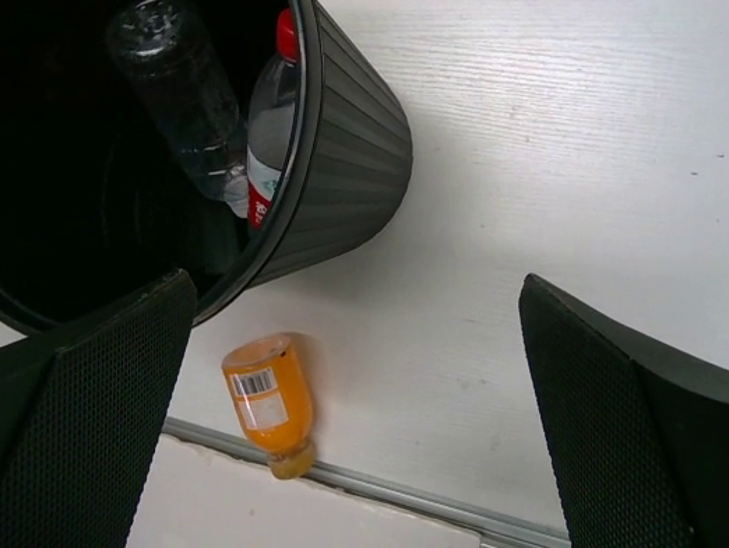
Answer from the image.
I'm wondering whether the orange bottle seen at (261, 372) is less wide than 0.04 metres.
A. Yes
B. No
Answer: B
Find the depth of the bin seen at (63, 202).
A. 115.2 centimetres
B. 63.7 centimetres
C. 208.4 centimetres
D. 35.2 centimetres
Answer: D
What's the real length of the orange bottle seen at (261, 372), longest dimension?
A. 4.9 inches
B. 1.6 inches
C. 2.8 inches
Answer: A
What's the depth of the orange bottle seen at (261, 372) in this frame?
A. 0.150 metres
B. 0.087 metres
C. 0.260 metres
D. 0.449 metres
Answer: D
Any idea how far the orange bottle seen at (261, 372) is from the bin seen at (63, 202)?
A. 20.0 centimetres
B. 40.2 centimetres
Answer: A
